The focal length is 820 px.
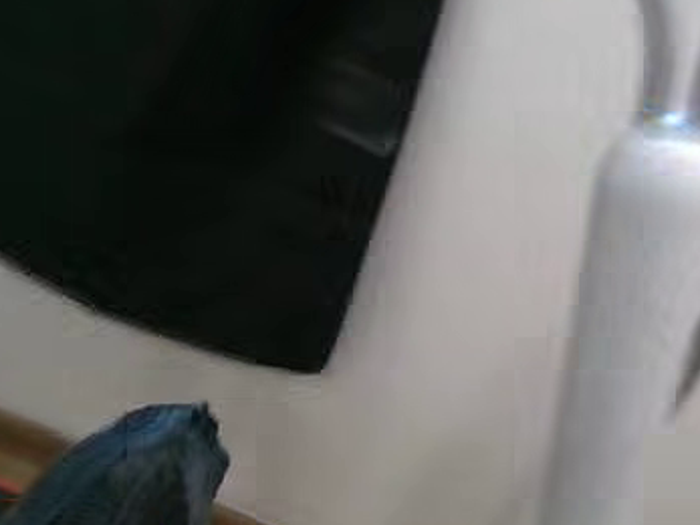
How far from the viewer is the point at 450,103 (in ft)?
2.198

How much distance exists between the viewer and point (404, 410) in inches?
33.64

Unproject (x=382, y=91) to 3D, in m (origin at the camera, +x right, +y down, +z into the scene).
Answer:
(0.026, -0.134, 0.663)

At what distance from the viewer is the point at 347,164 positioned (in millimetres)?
695

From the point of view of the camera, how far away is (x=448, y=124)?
0.679 m

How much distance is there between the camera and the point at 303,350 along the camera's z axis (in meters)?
0.827

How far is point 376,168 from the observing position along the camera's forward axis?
2.309 feet

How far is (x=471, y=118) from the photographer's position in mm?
671

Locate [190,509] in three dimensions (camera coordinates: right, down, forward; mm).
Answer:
(-18, 27, 89)

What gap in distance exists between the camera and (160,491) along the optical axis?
80mm

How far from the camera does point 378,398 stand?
857 mm
